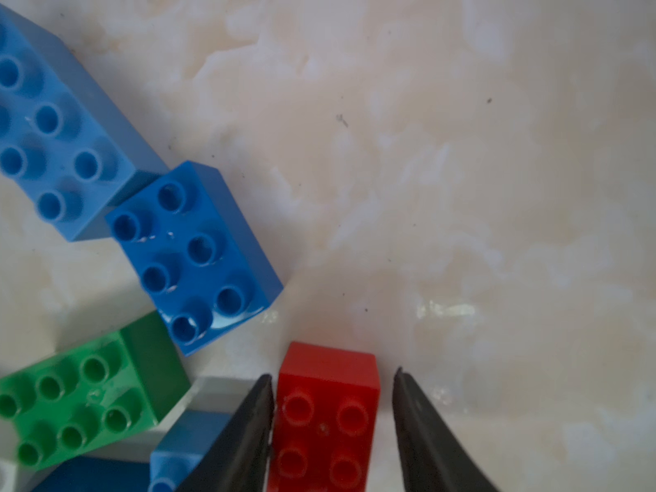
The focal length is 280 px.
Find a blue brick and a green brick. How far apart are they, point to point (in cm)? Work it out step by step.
Blue brick: at (181, 230), depth: about 8.3 cm
Green brick: at (95, 394), depth: about 9.3 cm
Difference in the image plane: about 6.2 cm
Depth difference = 9.3 - 8.3 = 1.0 cm
Total distance = sqrt(difference in the image plane^2 + depth difference^2) = sqrt(6.2^2 + 1.0^2) = 6.3 cm
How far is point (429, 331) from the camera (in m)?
0.10
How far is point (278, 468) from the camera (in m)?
0.08
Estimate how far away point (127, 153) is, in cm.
8.4
